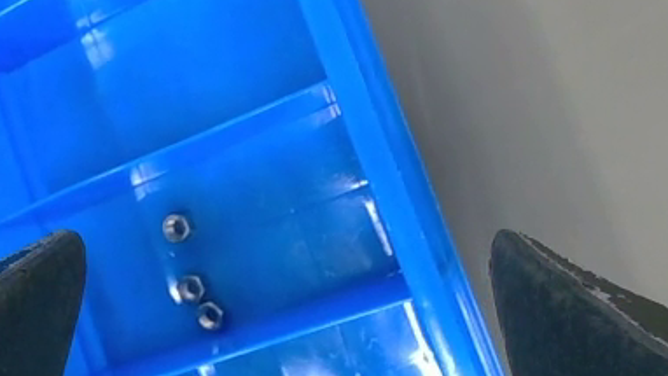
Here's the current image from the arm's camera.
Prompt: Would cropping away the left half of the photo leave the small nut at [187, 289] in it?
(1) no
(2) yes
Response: 1

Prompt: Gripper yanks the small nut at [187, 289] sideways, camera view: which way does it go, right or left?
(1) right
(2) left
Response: 1

